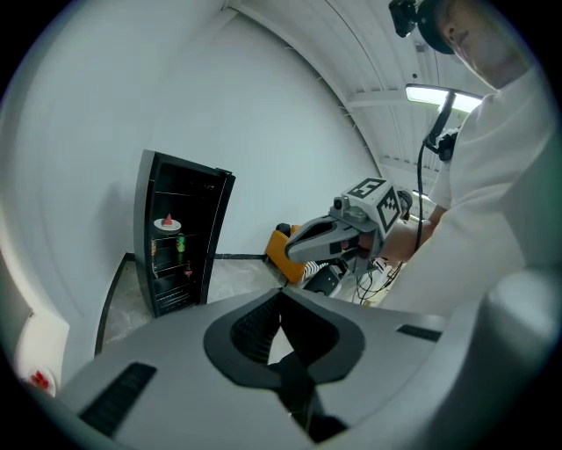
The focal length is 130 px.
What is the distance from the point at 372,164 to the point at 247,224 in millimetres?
3152

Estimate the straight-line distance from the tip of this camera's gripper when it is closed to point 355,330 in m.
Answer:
0.066

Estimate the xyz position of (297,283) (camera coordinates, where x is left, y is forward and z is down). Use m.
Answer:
(-0.187, 1.506, 0.706)

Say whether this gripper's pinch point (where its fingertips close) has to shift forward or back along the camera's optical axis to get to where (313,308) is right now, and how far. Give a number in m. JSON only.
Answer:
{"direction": "back", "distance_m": 0.038}

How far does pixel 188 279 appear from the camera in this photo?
0.810 m

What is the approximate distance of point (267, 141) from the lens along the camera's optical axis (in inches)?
51.36

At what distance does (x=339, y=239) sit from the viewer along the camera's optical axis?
172mm

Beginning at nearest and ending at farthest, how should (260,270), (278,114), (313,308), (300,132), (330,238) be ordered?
(313,308), (330,238), (278,114), (300,132), (260,270)

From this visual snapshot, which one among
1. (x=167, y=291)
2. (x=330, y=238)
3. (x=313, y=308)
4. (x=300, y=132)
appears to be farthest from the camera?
(x=300, y=132)

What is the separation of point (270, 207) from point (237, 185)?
1.686 feet

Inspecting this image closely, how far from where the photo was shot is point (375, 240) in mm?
166

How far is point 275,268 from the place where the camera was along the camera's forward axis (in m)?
1.866

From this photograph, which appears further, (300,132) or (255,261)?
(255,261)

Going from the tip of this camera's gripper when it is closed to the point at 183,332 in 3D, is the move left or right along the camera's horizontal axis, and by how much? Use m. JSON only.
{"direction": "left", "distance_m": 0.056}

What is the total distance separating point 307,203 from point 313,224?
6.154 feet

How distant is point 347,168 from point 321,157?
74.1cm

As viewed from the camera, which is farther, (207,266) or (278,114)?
(278,114)

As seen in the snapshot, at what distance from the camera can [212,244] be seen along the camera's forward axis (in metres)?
0.769

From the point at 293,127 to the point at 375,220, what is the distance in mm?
1682

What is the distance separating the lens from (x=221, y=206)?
0.711 metres

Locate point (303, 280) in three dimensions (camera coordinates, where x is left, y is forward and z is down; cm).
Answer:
(-26.3, 152.0, 67.9)

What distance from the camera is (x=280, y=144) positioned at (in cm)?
139.7

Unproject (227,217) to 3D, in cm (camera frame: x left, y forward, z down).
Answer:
(61.5, 145.2, -8.2)

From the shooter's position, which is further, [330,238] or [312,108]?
[312,108]

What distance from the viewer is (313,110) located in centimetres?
138.7

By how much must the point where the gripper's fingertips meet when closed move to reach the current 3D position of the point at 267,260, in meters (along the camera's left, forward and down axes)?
(0.228, 1.885, 0.501)

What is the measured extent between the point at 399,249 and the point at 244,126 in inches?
59.01
